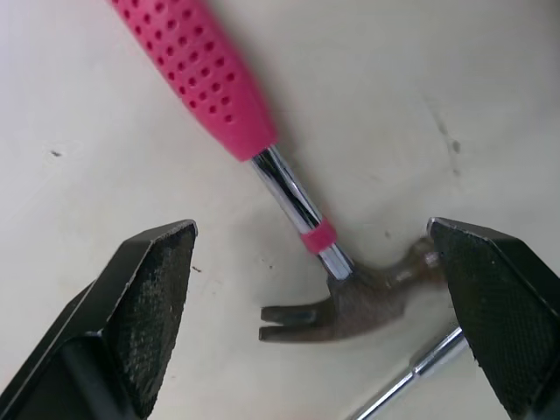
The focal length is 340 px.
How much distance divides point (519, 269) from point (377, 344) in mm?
85

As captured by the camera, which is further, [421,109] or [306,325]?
[306,325]

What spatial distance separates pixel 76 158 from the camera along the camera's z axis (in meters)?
0.111

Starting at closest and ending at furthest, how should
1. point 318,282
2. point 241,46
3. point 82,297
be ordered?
point 82,297 < point 241,46 < point 318,282

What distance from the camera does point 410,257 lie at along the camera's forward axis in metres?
0.124

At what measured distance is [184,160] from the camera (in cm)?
11.1

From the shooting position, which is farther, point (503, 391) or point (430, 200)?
point (430, 200)

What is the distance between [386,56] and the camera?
0.342ft

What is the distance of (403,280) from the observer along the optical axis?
125 millimetres

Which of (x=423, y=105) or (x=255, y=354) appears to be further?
(x=255, y=354)

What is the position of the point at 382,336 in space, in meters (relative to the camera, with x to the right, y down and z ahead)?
(0.041, 0.051, 0.136)

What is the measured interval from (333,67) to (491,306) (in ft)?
0.254

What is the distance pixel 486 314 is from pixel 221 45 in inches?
3.66

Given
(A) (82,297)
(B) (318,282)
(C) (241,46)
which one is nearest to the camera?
(A) (82,297)

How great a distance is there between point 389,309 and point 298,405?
6.2 cm

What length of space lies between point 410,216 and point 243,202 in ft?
0.193

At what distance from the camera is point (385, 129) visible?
112mm

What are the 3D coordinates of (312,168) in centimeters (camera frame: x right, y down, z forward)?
(1.1, -1.3, 11.4)

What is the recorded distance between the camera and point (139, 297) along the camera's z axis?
0.212 ft

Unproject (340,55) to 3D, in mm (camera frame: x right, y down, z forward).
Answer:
(19, -46, 104)

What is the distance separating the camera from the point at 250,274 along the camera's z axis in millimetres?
127

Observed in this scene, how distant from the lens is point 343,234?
0.122m

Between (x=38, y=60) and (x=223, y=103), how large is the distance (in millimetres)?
57
